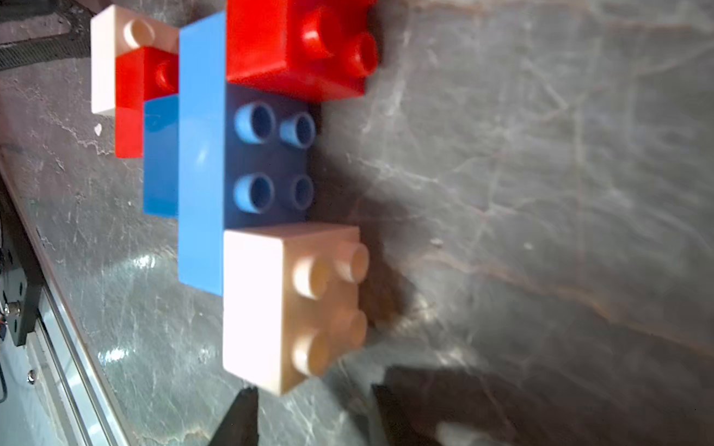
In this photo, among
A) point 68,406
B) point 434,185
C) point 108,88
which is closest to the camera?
point 434,185

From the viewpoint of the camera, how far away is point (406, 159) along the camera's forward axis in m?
0.09

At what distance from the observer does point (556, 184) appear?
7.8 cm

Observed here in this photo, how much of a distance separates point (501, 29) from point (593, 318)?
0.06 meters

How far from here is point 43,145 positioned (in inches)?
9.25

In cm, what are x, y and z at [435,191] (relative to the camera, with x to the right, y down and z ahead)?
(1.8, -0.7, 9.0)

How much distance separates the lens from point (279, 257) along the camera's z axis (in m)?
0.08

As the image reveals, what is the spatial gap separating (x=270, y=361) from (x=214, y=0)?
0.400 ft

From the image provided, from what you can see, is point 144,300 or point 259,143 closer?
point 259,143

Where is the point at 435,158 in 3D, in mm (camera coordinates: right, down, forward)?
(18, -14, 90)

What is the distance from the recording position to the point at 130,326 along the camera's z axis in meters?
0.17

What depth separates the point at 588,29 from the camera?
7.3cm

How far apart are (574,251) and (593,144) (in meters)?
0.02

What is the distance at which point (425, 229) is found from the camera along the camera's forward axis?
3.63 inches

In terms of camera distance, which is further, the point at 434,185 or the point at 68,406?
the point at 68,406

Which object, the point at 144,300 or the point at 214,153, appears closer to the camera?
the point at 214,153

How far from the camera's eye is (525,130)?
0.262 feet

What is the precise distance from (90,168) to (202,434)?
0.495 feet

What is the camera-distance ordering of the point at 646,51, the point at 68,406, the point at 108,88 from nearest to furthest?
the point at 646,51
the point at 108,88
the point at 68,406

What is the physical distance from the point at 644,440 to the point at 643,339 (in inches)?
0.67

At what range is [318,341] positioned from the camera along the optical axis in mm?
83

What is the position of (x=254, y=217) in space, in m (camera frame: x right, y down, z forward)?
(-0.026, -0.001, 0.090)
